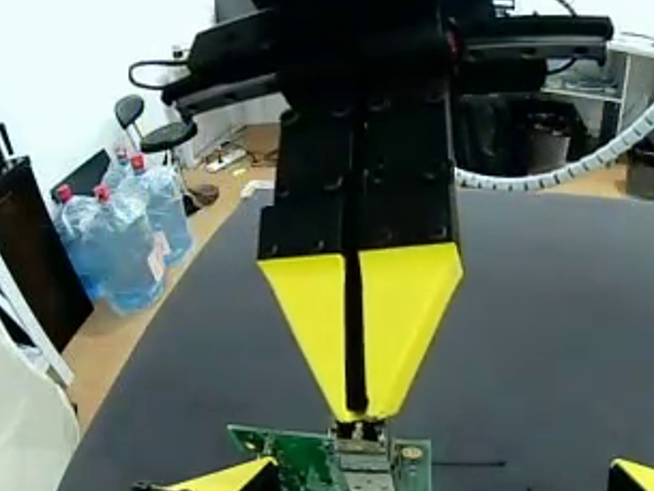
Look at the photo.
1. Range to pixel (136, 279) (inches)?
It's 67.1 inches away.
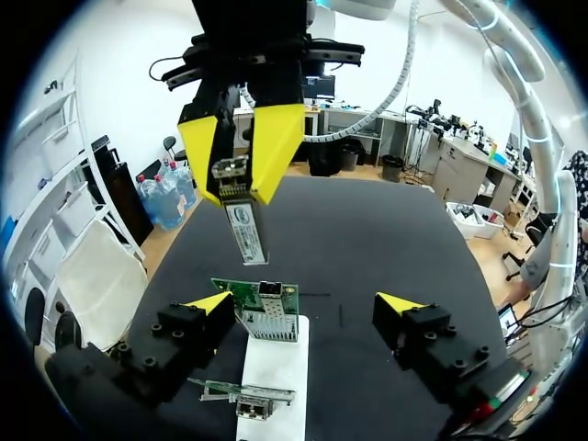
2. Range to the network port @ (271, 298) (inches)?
It's 5.1 inches away.
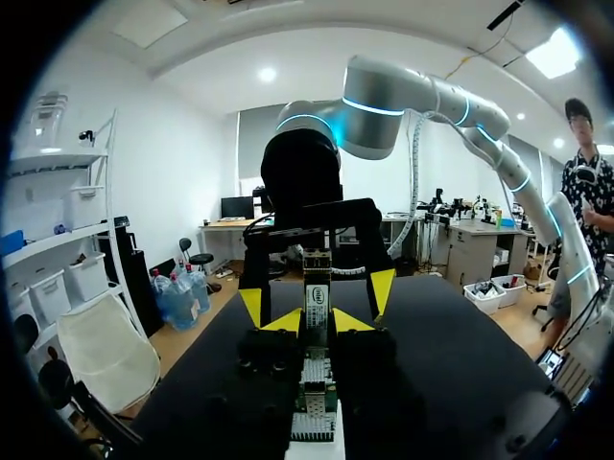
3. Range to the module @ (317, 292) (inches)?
It's 4.1 inches away.
